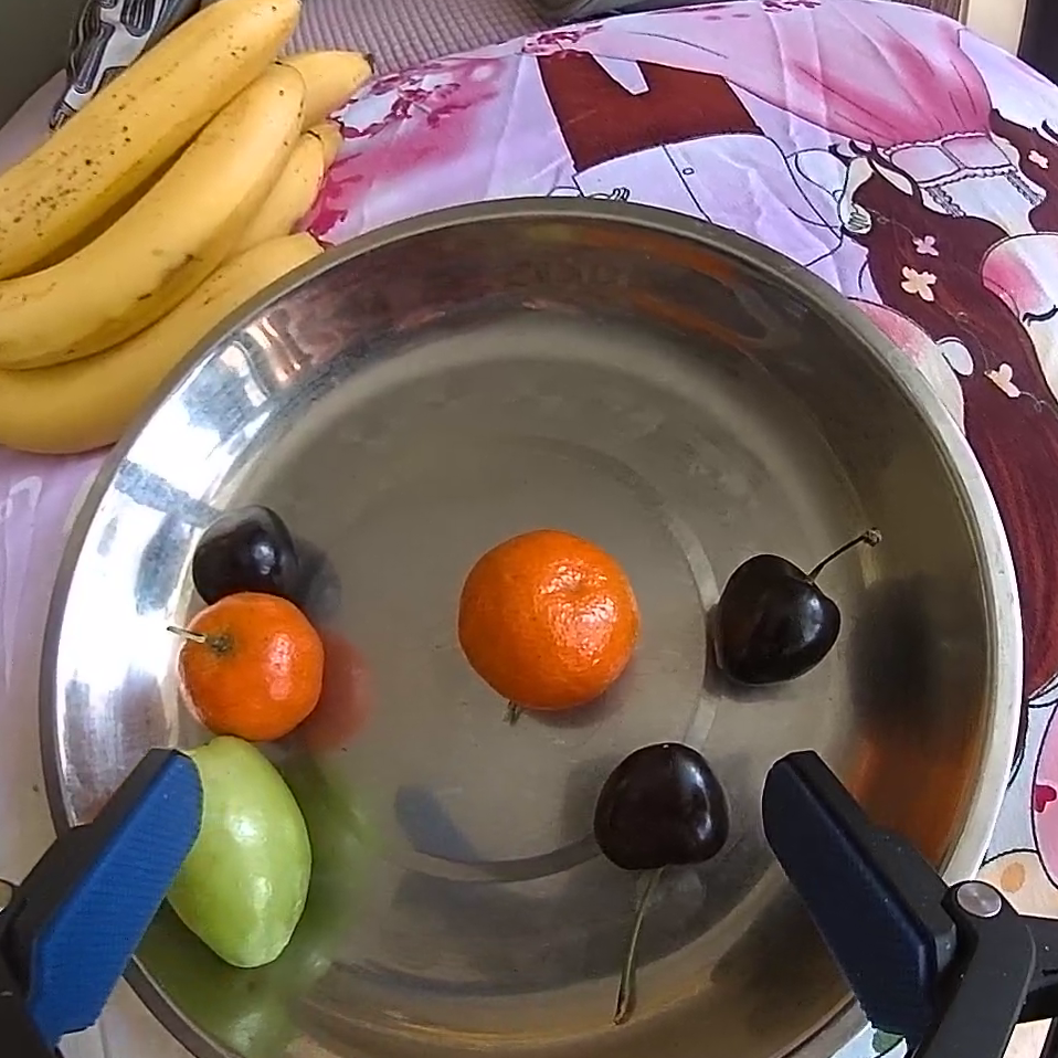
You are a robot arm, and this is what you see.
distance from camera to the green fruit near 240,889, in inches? Around 5.0 inches.
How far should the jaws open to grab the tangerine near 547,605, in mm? My estimate is 37 millimeters.
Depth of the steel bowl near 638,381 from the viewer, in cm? Approximately 18.1 centimeters.
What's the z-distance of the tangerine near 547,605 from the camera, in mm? I'd estimate 132 millimeters.
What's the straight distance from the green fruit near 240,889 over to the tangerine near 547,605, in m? Estimated: 0.090 meters.
